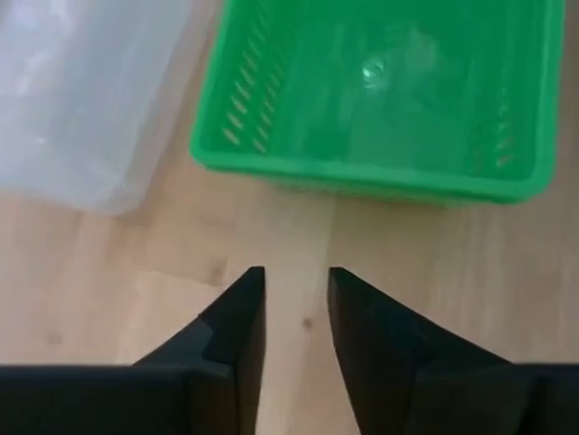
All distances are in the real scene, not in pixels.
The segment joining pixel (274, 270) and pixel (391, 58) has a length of 12.0 centimetres.
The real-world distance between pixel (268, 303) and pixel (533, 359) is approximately 11.0 centimetres.
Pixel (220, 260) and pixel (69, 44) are 11.4 centimetres apart.
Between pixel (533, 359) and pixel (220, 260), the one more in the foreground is pixel (533, 359).
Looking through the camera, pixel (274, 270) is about 18.9 centimetres away.
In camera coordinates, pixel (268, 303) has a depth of 18.5 centimetres.
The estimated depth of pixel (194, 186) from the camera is 21.0 centimetres.
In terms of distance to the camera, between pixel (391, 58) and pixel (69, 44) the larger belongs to pixel (391, 58).
